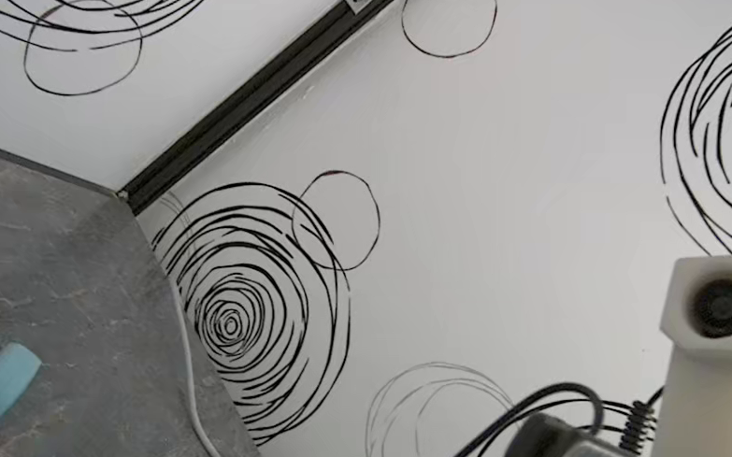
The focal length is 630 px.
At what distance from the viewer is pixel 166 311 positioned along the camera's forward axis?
2.361 ft

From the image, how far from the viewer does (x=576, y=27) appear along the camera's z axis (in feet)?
2.49

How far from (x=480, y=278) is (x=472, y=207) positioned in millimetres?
79

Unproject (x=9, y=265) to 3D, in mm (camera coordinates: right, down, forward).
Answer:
(-304, 31, 534)

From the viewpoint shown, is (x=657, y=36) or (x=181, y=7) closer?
(x=181, y=7)

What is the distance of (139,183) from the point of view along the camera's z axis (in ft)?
2.77

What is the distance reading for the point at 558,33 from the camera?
0.76 metres

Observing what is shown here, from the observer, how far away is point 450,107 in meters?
0.78

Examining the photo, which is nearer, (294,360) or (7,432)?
(7,432)

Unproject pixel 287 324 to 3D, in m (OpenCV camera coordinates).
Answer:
(-0.100, 0.117, 0.790)

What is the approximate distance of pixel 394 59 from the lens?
81.4 centimetres

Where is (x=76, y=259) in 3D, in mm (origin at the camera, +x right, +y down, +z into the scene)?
(-288, 31, 622)

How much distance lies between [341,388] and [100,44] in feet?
1.46

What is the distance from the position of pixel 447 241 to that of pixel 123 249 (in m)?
0.38

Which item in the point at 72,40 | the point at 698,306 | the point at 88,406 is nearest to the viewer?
the point at 698,306

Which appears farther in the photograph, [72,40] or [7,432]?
[72,40]

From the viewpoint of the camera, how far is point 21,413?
44.4cm

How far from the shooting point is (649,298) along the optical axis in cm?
68.5

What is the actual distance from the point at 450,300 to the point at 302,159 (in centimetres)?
25.8

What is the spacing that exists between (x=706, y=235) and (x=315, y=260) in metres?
0.45

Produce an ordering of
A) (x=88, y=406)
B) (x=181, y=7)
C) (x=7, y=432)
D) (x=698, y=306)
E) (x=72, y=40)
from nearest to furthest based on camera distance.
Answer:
(x=698, y=306)
(x=7, y=432)
(x=88, y=406)
(x=72, y=40)
(x=181, y=7)

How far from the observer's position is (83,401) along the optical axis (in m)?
0.51

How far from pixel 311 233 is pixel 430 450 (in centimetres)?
29.0
